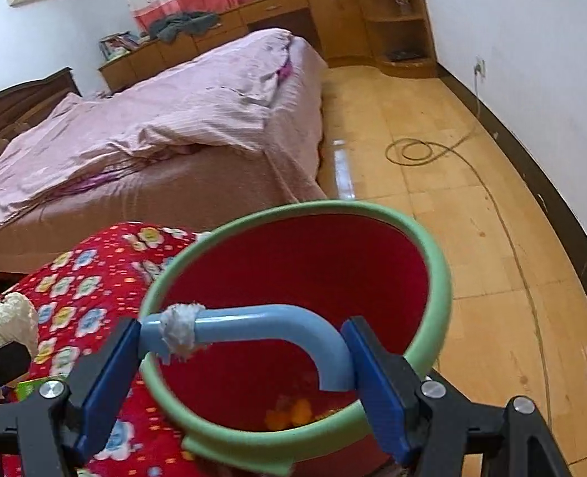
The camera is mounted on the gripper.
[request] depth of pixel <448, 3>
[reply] About 134 cm.
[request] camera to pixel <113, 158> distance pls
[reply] The depth is 92 cm.
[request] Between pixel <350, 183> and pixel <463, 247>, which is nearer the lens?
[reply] Pretty sure it's pixel <463, 247>.
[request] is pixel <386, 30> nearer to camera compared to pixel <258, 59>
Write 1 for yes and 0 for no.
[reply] 0
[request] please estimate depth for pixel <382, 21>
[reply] 212 cm.
